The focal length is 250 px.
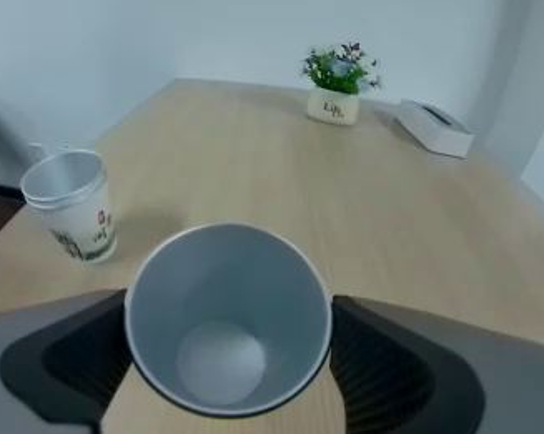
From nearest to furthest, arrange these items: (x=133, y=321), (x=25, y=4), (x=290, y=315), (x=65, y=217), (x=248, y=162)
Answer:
(x=133, y=321) < (x=290, y=315) < (x=65, y=217) < (x=248, y=162) < (x=25, y=4)

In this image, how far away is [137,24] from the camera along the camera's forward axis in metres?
0.58

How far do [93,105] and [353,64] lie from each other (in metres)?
0.93

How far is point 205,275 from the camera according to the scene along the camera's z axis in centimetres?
10.3

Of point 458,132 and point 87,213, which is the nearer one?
point 87,213

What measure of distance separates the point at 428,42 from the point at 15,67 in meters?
1.59

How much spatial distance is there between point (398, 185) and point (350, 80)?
24.1cm

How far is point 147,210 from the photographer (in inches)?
10.98

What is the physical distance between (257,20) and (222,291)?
79.6cm

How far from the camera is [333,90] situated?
51.6cm

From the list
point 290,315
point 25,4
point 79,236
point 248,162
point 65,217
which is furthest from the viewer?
point 25,4

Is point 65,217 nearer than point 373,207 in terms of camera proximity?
Yes

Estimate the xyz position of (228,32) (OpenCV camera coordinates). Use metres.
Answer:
(-0.117, -0.563, 0.633)

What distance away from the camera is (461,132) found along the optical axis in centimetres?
49.6

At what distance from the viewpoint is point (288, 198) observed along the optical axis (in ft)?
1.11

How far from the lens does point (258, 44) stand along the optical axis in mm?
664

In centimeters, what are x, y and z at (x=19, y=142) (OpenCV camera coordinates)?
(-126.3, -33.4, 84.2)

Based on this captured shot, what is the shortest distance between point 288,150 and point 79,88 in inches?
35.06

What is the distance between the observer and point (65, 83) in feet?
2.24

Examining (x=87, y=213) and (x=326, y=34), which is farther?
(x=326, y=34)

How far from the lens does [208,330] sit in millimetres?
115

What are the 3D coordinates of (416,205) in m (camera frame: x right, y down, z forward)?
(0.225, -0.013, 0.374)

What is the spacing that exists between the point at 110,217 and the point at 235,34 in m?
0.71
